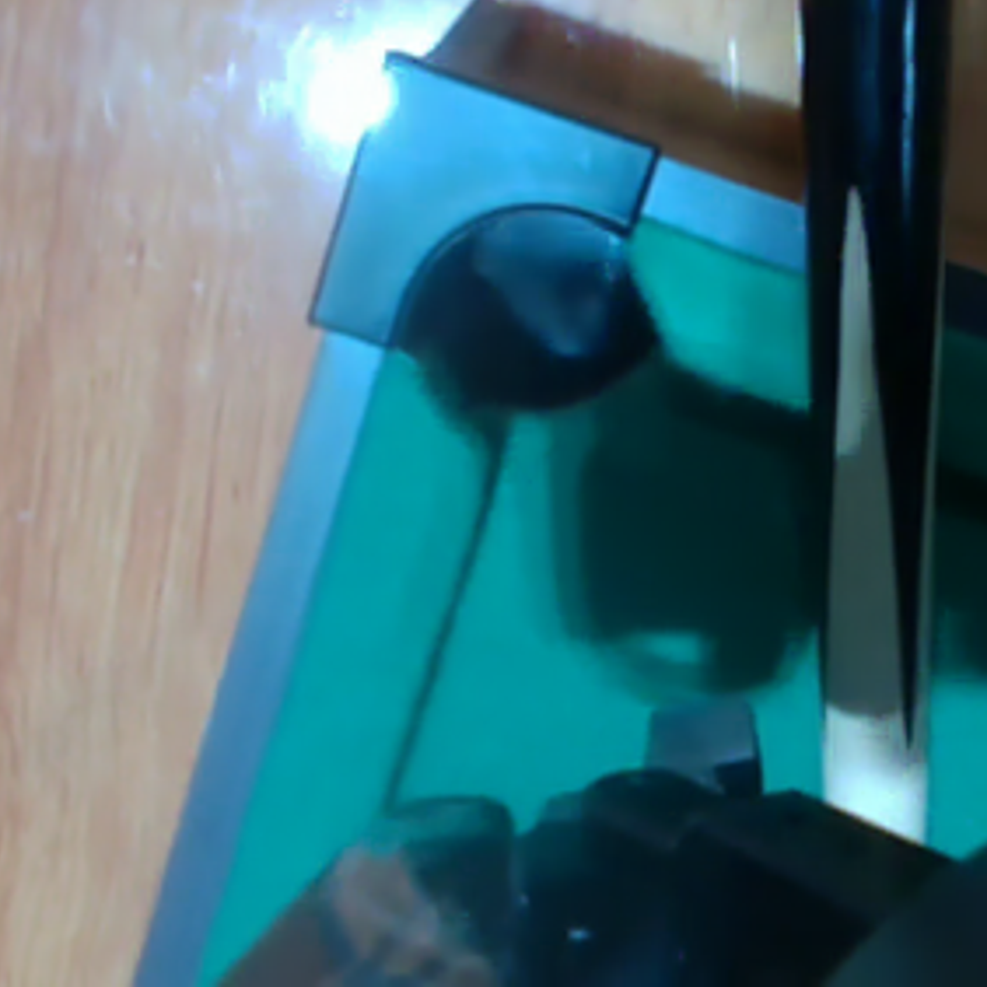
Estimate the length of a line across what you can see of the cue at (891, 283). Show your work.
True size ≈ 1.7 cm
Endpoints: (810, 283), (939, 283)
Size in the image = 939 - 810 = 129 px
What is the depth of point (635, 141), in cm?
21.3
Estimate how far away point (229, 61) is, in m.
0.281
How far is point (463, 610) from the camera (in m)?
0.246
